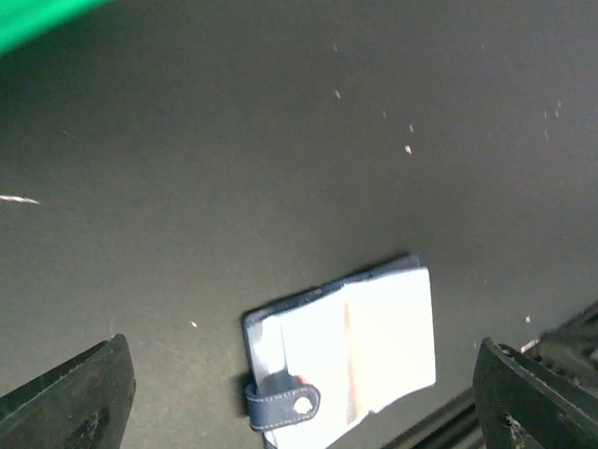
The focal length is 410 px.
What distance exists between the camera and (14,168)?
0.180 m

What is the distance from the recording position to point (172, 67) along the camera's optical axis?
219 mm

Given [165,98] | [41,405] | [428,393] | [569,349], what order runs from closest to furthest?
[41,405] < [165,98] < [569,349] < [428,393]

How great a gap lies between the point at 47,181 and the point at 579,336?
0.961ft

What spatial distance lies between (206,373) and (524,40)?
1.493 ft

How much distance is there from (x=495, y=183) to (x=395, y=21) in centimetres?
18.6

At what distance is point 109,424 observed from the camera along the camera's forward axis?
0.085 m

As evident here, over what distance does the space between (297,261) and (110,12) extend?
0.564 ft

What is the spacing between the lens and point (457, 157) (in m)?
0.365

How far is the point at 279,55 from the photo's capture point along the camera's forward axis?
0.843 ft

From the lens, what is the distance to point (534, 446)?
7.8cm

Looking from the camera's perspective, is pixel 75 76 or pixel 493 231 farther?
pixel 493 231

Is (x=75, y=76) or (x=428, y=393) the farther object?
(x=428, y=393)

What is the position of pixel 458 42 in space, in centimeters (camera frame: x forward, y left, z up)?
(36.5, -14.4, 16.4)

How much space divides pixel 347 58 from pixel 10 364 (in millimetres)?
265

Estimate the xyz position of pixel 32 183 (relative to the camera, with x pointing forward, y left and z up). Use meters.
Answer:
(0.184, 0.120, 0.019)

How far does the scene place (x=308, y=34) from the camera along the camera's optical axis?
10.61 inches

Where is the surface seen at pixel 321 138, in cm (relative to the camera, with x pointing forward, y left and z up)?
(27.7, -1.6, 5.8)

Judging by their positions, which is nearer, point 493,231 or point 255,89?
point 255,89

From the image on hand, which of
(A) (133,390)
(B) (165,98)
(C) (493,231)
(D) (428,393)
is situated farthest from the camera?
(C) (493,231)

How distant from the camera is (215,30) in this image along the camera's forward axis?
23.3 cm

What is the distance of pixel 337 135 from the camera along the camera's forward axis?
28.5 centimetres

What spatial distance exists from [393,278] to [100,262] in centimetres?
20.0
